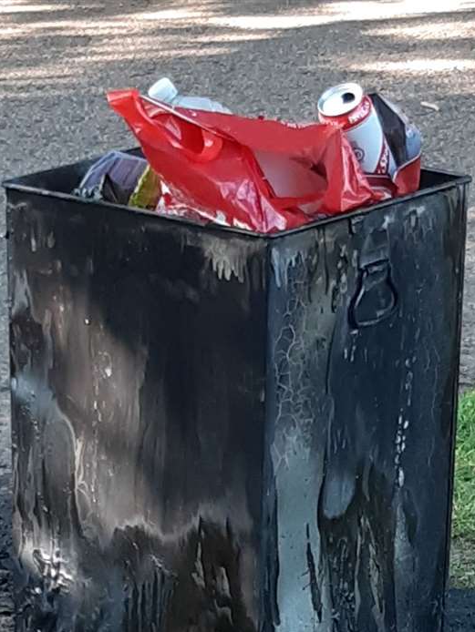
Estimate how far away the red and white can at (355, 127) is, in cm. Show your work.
Edge pixels: (329, 88), (394, 171)
Real size: about 18.5 cm
Size in pixels = sqrt((394 - 329)^2 + (171 - 88)^2) = 105 px
Focal length: about 1720 px
Depth = focal length * real size / size in pixels = 1720 * 18.5 / 105 = 303.0 cm
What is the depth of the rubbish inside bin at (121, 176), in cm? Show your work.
Edge pixels: (76, 188), (158, 201)
Real size: about 15.1 cm
Size in pixels = sqrt((158 - 76)^2 + (201 - 188)^2) = 83 px
Depth = focal length * real size / size in pixels = 1720 * 15.1 / 83 = 312.9 cm
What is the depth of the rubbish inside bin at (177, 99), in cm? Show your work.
Edge pixels: (153, 83), (231, 113)
Real size: about 14.7 cm
Size in pixels = sqrt((231 - 153)^2 + (113 - 83)^2) = 84 px
Depth = focal length * real size / size in pixels = 1720 * 14.7 / 84 = 301.0 cm
